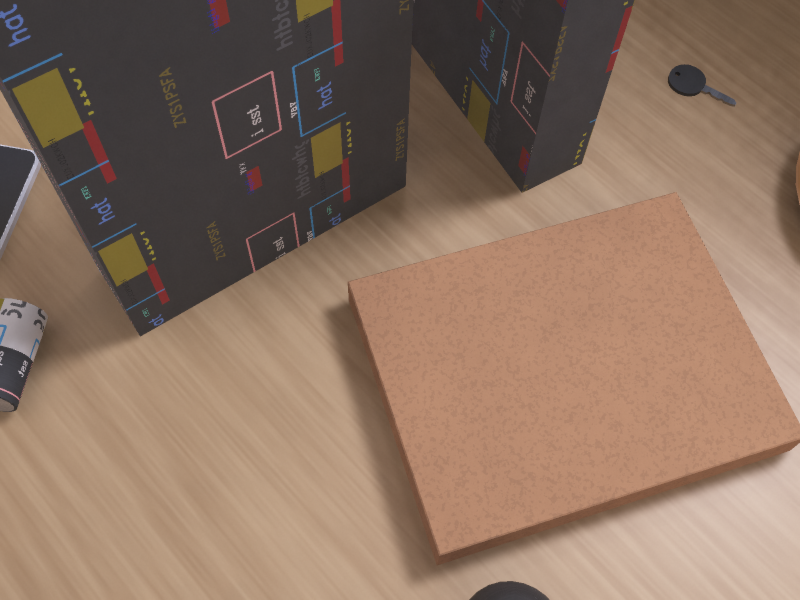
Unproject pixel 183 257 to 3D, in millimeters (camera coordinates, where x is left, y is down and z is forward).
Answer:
(127, -25, 560)

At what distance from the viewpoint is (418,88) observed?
69.5 cm

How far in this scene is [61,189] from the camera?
0.453 m

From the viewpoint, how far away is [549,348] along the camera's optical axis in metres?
0.574

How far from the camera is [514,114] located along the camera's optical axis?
2.003ft

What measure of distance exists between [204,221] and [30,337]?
133 millimetres

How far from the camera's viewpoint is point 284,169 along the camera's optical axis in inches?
21.71

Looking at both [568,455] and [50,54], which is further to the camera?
[568,455]

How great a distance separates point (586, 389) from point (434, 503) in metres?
0.113

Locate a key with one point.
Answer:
(694, 84)

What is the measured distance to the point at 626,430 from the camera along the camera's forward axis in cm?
55.1

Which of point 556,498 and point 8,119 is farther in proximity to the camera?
point 8,119

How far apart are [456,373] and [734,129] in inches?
11.39

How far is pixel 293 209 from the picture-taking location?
592 mm

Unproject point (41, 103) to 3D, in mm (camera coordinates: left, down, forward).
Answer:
(151, -83, 404)

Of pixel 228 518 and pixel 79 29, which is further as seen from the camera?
pixel 228 518

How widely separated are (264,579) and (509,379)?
181 millimetres

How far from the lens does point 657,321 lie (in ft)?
1.914
